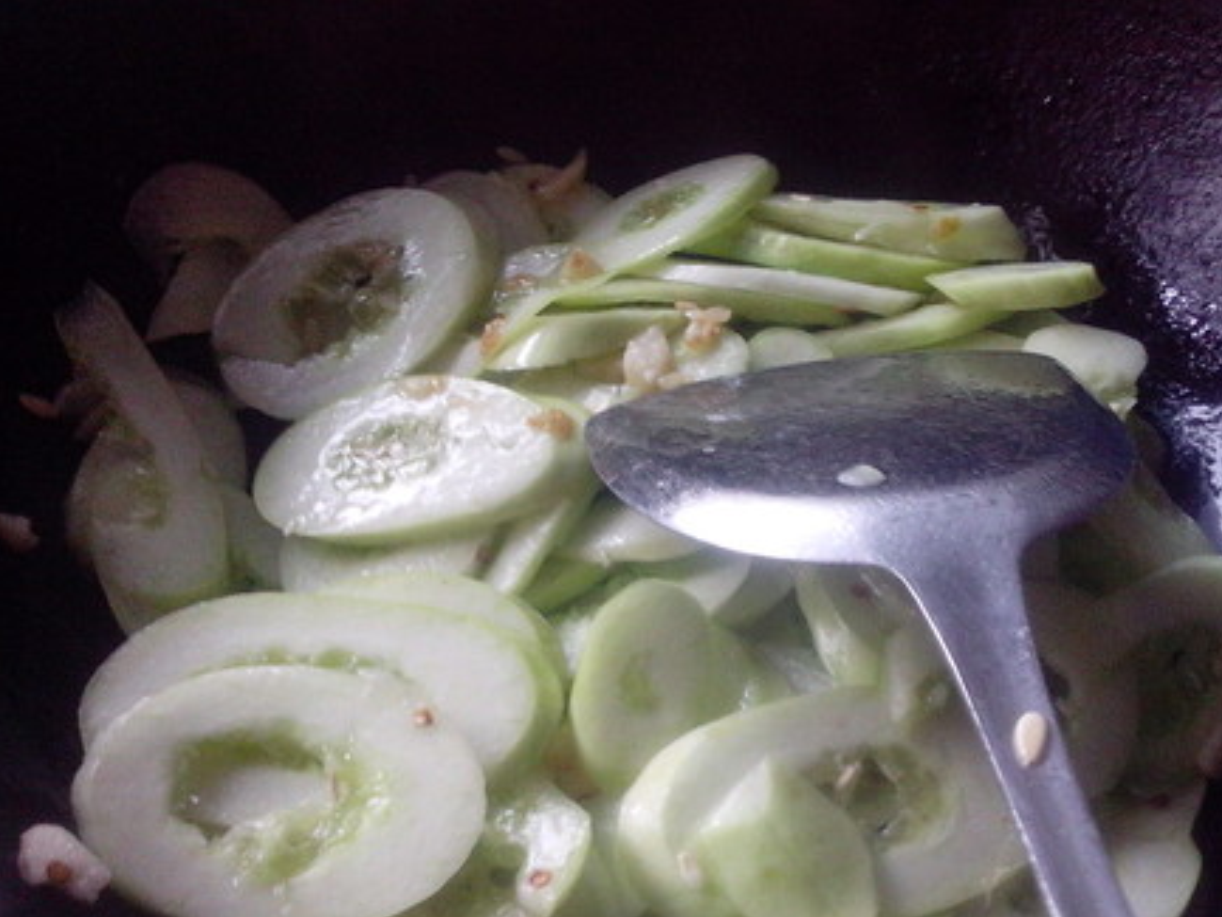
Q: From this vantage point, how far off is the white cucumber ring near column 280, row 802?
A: That's 369 millimeters.
